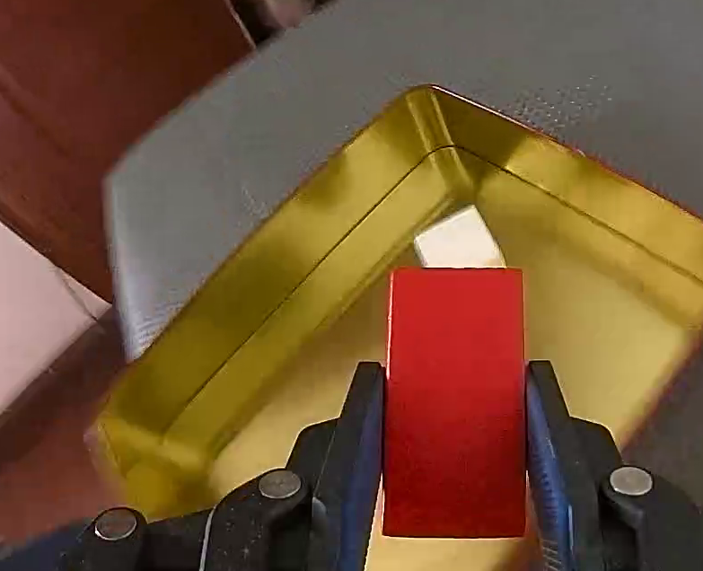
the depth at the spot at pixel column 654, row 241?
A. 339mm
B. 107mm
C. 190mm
C
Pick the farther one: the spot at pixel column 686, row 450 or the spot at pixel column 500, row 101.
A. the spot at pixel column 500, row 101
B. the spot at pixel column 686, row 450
A
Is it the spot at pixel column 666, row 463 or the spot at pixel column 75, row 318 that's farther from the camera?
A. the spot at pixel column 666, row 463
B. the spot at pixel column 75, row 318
B
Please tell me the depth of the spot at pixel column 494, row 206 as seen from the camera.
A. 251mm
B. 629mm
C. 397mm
A
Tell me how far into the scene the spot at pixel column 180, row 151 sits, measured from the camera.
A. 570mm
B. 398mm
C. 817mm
B
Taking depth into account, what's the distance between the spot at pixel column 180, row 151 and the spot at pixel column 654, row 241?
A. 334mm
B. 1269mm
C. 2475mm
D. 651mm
A
